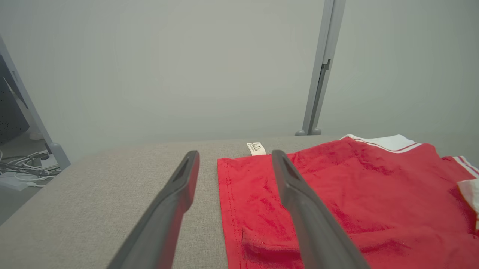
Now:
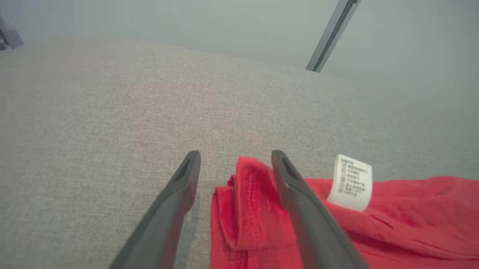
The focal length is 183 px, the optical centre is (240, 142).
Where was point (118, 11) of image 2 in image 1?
[140, 118]
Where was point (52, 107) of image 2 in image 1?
[99, 223]
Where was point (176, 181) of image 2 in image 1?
on the gripper
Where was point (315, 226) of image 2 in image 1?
on the gripper
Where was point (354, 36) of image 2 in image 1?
[337, 92]
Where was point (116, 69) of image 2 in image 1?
[143, 178]
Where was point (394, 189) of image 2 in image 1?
[391, 249]
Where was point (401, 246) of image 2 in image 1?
out of view
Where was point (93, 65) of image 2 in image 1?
[126, 178]
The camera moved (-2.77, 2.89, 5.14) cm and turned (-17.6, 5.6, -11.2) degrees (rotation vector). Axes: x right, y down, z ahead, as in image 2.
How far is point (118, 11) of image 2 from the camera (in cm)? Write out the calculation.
In image 1: (140, 118)
Lens distortion: too large to triangulate
Depth: about 48.9 cm
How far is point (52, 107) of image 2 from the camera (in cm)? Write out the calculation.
In image 1: (99, 223)
Lens distortion: too large to triangulate
Depth: about 16.6 cm
